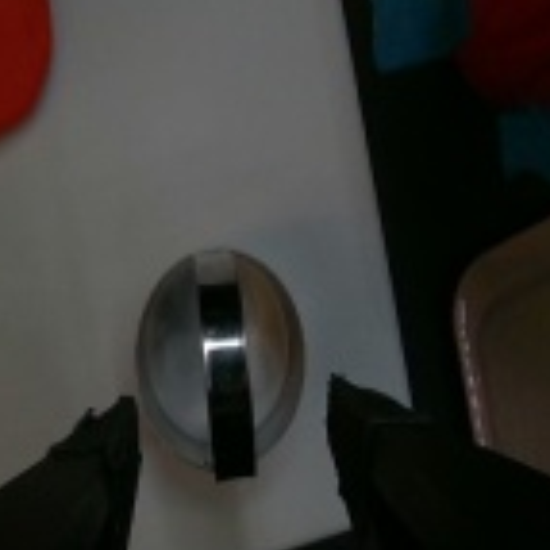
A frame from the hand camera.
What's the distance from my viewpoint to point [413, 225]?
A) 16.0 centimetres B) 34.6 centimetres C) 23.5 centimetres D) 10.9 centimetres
C)
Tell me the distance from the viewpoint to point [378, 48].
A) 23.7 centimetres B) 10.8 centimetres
A)
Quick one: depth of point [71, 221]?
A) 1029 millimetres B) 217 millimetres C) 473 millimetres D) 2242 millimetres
B)
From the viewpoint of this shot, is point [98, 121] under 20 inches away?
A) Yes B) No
A)
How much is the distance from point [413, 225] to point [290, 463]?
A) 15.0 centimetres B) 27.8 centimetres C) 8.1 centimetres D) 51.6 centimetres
C)
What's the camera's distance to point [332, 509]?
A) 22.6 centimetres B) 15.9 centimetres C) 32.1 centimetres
A)
